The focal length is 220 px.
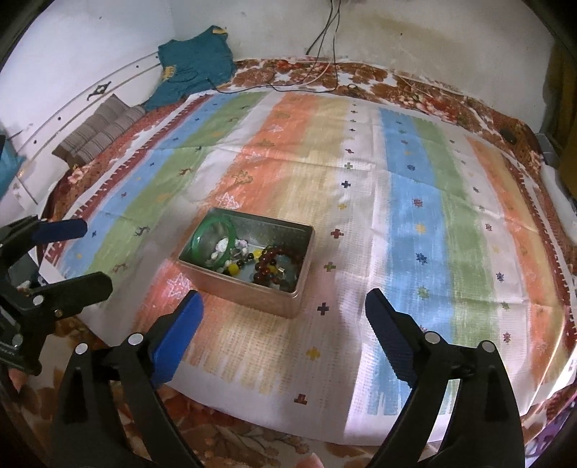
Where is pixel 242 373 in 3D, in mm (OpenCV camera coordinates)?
(-49, 151, 205)

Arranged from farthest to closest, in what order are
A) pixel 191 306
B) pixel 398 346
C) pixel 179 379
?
pixel 179 379 → pixel 191 306 → pixel 398 346

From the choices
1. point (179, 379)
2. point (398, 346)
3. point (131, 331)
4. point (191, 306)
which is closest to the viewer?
point (398, 346)

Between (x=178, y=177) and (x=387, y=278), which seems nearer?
(x=387, y=278)

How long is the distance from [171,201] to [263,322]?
0.919 feet

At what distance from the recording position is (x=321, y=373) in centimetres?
20.1

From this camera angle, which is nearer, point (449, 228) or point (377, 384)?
point (377, 384)

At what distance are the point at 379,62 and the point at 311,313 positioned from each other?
108.2cm

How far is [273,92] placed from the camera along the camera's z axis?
664 millimetres

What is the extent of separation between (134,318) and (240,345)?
0.512 ft

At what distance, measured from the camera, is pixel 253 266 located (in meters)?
0.30

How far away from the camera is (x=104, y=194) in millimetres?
398

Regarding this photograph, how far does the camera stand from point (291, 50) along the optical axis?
2.646 feet

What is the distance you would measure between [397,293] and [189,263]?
0.27m

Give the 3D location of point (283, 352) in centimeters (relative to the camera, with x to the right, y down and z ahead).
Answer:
(-0.5, 13.0, 22.3)

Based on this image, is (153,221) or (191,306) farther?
(153,221)

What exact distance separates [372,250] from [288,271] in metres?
0.12

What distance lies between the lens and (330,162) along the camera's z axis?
418 mm

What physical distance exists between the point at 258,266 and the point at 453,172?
50.2 centimetres

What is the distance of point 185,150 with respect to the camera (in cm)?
47.5

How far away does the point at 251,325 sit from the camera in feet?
0.80

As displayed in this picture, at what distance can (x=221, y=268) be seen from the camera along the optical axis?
294 mm

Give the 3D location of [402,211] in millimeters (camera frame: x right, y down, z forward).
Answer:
(196, -40, 343)
